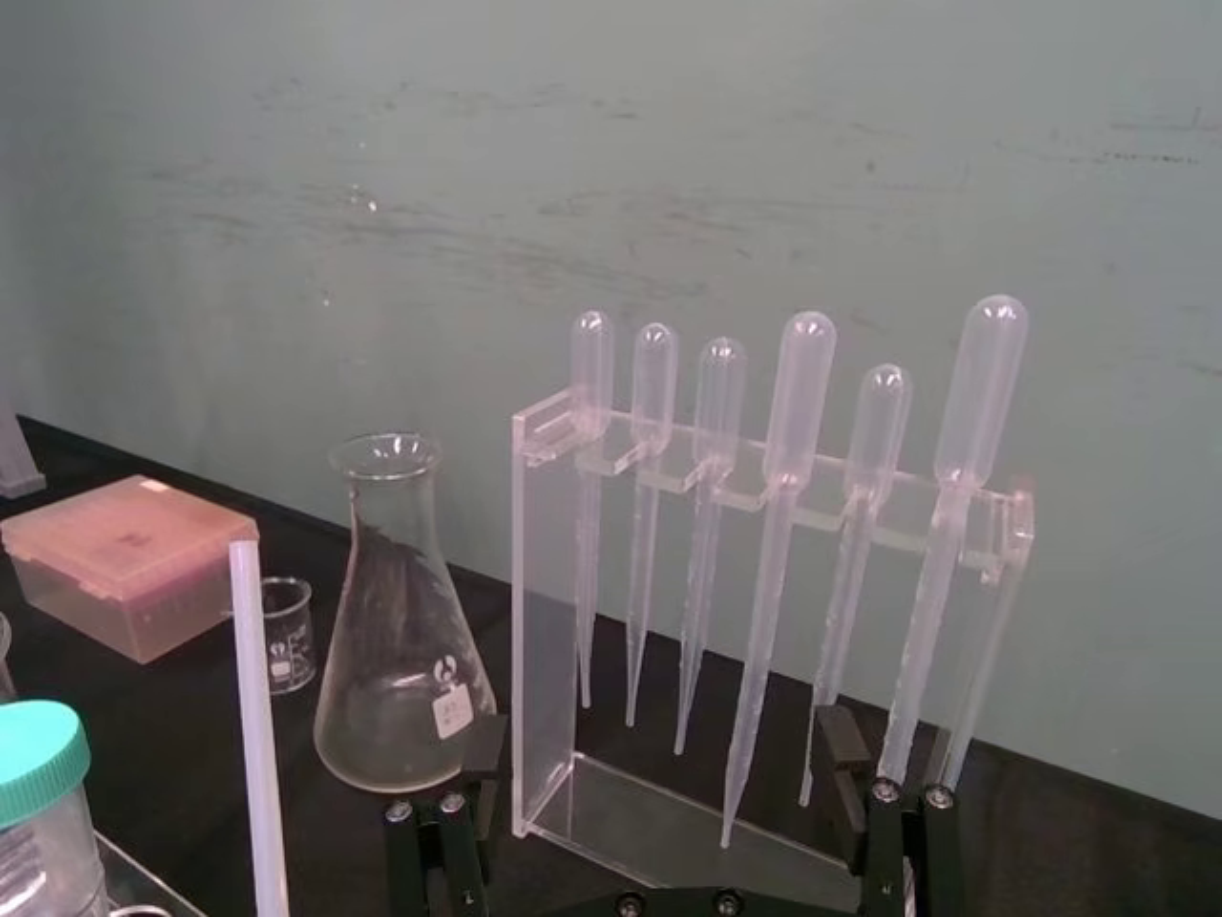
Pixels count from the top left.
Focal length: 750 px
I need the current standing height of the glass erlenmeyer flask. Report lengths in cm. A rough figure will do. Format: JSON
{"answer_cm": 15}

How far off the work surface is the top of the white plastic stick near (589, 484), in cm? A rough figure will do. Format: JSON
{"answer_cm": 16}

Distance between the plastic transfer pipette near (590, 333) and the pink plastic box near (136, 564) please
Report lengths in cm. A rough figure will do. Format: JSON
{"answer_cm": 31}

